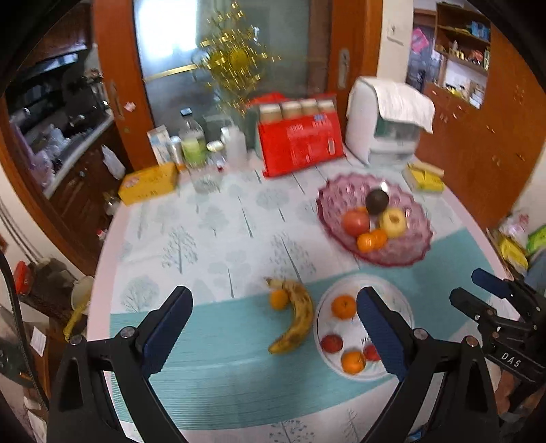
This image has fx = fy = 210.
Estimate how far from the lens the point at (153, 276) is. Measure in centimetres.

About 38.6 cm from the camera.

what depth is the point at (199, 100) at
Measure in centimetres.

Maybe 55.2 cm.

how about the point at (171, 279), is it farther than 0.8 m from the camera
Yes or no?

No.

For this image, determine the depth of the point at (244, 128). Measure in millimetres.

662 mm, roughly.

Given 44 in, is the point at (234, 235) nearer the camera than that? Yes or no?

Yes.

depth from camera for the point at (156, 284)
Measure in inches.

14.8 in, roughly.

